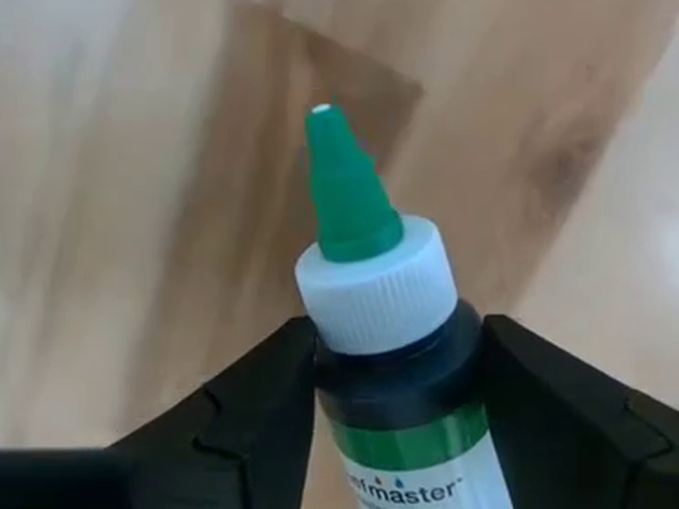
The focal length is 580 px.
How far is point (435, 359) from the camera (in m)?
0.097
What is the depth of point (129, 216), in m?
0.112
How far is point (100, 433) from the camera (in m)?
0.128
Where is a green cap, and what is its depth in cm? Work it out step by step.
Position in the image: (360, 222)
Edges: (343, 115), (364, 260)
Size in pixels = sqrt((364 - 343)^2 + (260 - 115)^2) = 147 px
Physical size ≈ 2.4 cm
Distance from the camera = focal length * physical size / size in pixels = 580 * 2.4 / 147 = 9.5 cm
